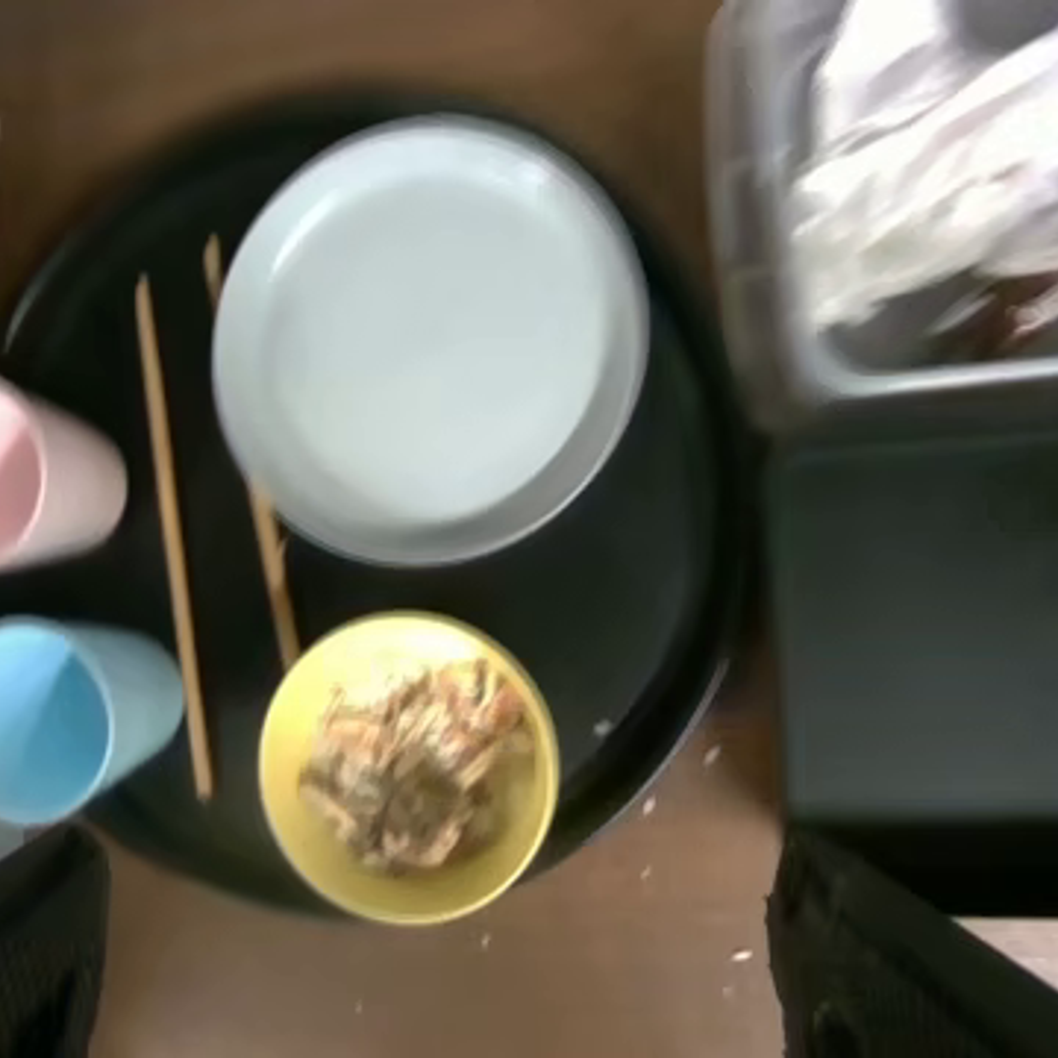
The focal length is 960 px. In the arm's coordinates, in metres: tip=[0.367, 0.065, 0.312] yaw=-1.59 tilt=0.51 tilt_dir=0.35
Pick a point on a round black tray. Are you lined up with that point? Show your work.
Round black tray: at (606, 598)
Where the gripper would land: (585, 645)
Error right in the picture: about 0.009 m
Error up in the picture: about 0.020 m
Picture right, in the arm's axes = (cos(yaw), sin(yaw)) = (cos(-1.59), sin(-1.59)) = (-0.019, -1.000)
Picture up, in the arm's axes = (-sin(yaw), cos(yaw)) = (1.000, -0.019)
Move = error right * picture right + error up * picture up = 0.009 * (-0.019, -1.000) + 0.020 * (1.000, -0.019) = (0.020, -0.009) m
Target = tip + move = (0.367, 0.065) + (0.020, -0.009) = (0.387, 0.056) m
Length of the move = sqrt(0.020^2 + (-0.009)^2) = 0.022 m
Lined up (within 0.02 m)? 0.022 >= 0.02, so no
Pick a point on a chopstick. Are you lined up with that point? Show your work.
Chopstick: at (142, 295)
Where the gripper would land: (585, 645)
Error right in the picture: about -0.208 m
Error up in the picture: about 0.162 m
Picture right, in the arm's axes = (cos(yaw), sin(yaw)) = (cos(-1.59), sin(-1.59)) = (-0.019, -1.000)
Picture up, in the arm's axes = (-sin(yaw), cos(yaw)) = (1.000, -0.019)
Move = error right * picture right + error up * picture up = -0.208 * (-0.019, -1.000) + 0.162 * (1.000, -0.019) = (0.166, 0.205) m
Target = tip + move = (0.367, 0.065) + (0.166, 0.205) = (0.533, 0.270) m
Length of the move = sqrt(0.166^2 + 0.205^2) = 0.264 m
Lined up (within 0.02 m)? 0.264 >= 0.02, so no
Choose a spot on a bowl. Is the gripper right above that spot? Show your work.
Bowl: at (418, 897)
Where the gripper would land: (585, 645)
Error right in the picture: about -0.066 m
Error up in the picture: about -0.101 m
Picture right, in the arm's axes = (cos(yaw), sin(yaw)) = (cos(-1.59), sin(-1.59)) = (-0.019, -1.000)
Picture up, in the arm's axes = (-sin(yaw), cos(yaw)) = (1.000, -0.019)
Move = error right * picture right + error up * picture up = -0.066 * (-0.019, -1.000) + (-0.101) * (1.000, -0.019) = (-0.100, 0.068) m
Target = tip + move = (0.367, 0.065) + (-0.100, 0.068) = (0.267, 0.133) m
Length of the move = sqrt((-0.100)^2 + 0.068^2) = 0.121 m
Lined up (within 0.02 m)? 0.121 >= 0.02, so no
